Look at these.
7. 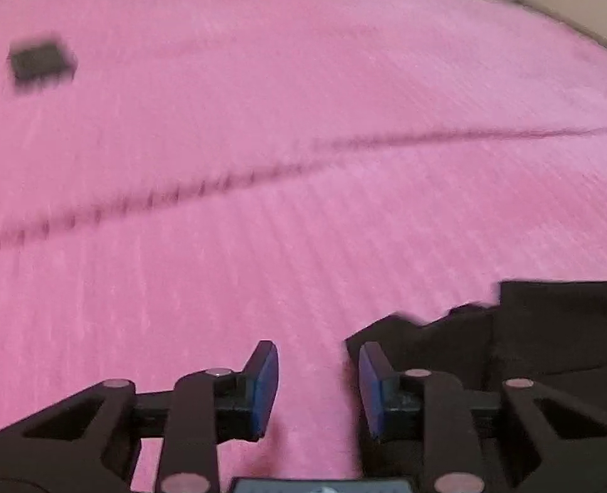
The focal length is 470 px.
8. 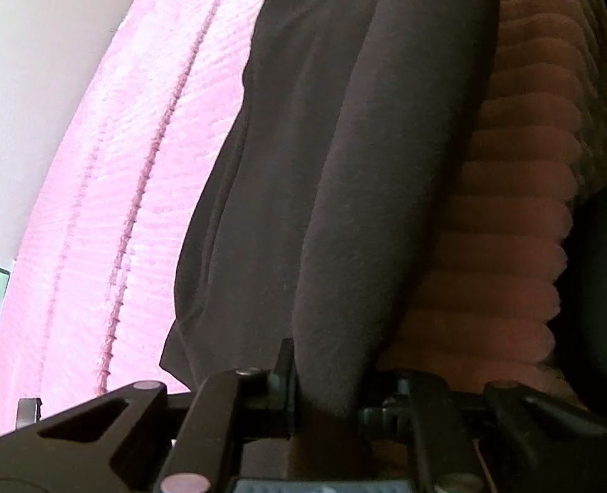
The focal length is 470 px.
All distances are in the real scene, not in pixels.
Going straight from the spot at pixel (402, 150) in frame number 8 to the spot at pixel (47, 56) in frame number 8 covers 145.8 cm.
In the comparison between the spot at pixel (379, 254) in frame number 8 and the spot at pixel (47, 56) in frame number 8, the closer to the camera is the spot at pixel (379, 254) in frame number 8.
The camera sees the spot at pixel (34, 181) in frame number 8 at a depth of 117.2 cm.
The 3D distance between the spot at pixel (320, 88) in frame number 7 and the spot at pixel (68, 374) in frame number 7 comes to 37.1 cm.
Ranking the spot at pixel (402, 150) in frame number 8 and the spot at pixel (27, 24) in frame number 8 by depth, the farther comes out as the spot at pixel (27, 24) in frame number 8.
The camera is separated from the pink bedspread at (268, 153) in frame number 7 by 35.2 cm.
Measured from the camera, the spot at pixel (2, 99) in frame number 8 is 109.6 cm away.
